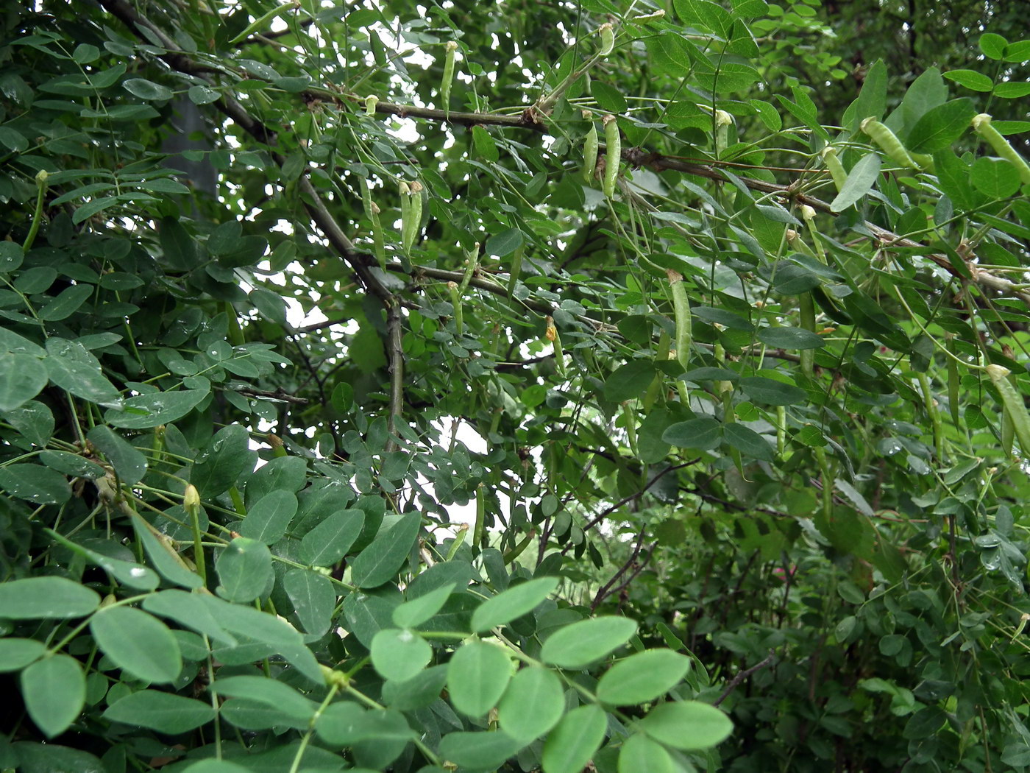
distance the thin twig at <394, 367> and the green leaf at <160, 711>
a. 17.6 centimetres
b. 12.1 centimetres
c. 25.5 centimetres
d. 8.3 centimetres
c.
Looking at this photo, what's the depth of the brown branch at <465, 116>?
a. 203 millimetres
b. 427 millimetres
b.
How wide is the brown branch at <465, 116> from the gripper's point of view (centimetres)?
0.5 centimetres
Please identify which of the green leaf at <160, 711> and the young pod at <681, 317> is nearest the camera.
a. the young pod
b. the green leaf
b.
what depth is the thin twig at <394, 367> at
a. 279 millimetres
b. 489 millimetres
b.
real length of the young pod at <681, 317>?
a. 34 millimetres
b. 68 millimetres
a.
